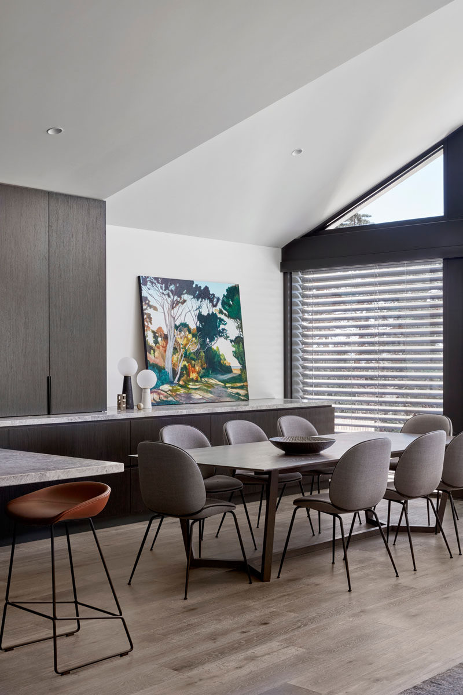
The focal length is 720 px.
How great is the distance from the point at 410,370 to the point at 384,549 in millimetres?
3014

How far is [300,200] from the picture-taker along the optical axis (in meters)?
7.87

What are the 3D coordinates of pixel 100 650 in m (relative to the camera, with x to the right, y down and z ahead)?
(-0.60, 1.38, 3.29)

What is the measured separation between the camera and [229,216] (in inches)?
301

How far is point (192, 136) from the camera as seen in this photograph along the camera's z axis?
17.5ft

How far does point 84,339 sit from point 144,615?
2.85 meters

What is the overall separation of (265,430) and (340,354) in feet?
5.64

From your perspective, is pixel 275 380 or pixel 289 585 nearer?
pixel 289 585

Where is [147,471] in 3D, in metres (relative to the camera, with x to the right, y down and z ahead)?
(-0.49, 0.72, 4.19)

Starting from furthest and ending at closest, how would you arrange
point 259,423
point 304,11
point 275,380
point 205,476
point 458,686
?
point 275,380 > point 259,423 > point 205,476 > point 304,11 > point 458,686

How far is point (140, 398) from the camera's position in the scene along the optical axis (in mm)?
7027

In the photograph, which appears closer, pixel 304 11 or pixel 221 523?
pixel 304 11

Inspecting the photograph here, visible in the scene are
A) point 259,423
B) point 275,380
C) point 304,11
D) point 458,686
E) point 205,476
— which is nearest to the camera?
point 458,686

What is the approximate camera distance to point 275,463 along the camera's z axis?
4414 mm

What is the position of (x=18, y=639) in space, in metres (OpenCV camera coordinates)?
(-1.02, 1.39, 3.44)

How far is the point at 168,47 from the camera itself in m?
4.21

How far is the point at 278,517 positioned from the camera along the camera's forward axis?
243 inches

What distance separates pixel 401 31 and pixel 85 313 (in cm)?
346

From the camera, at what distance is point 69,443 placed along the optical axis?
553 centimetres

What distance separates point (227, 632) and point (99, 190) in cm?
386

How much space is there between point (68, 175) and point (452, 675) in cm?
436

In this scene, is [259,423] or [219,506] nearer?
[219,506]

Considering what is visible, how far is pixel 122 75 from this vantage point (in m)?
4.42
